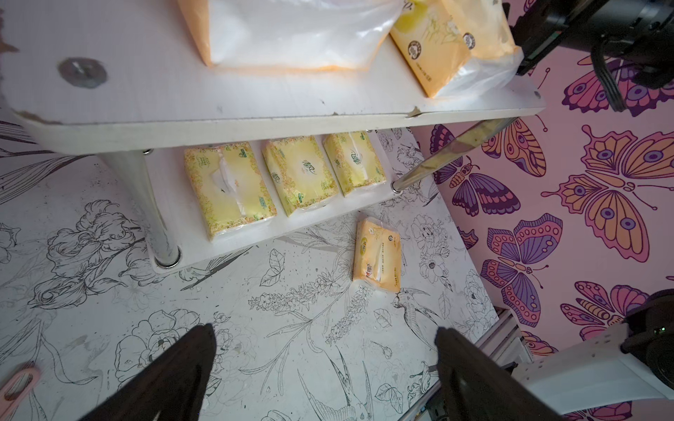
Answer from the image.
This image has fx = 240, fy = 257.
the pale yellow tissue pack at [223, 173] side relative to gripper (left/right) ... Left
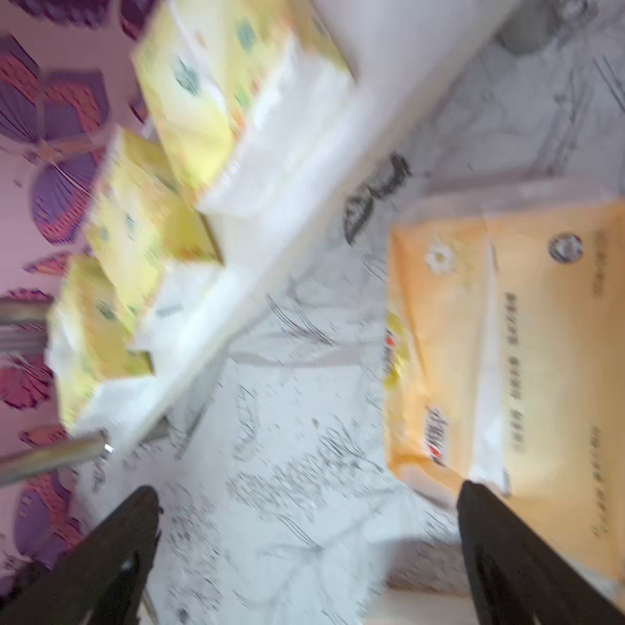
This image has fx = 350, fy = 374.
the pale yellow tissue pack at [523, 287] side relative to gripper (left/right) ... Right
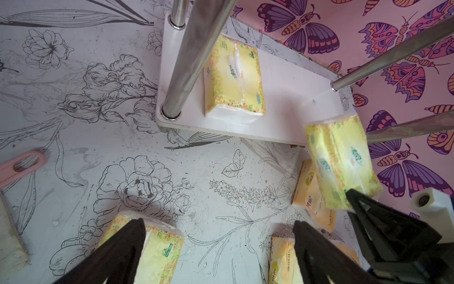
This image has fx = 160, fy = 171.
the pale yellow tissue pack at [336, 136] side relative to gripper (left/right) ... Right
